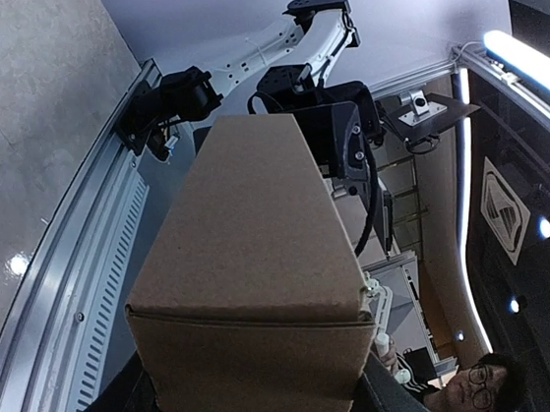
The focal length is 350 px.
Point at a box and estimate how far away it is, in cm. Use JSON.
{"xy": [243, 306], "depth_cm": 6.2}
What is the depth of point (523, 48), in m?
0.526
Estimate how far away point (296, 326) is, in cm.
6.1
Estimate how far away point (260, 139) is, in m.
0.161
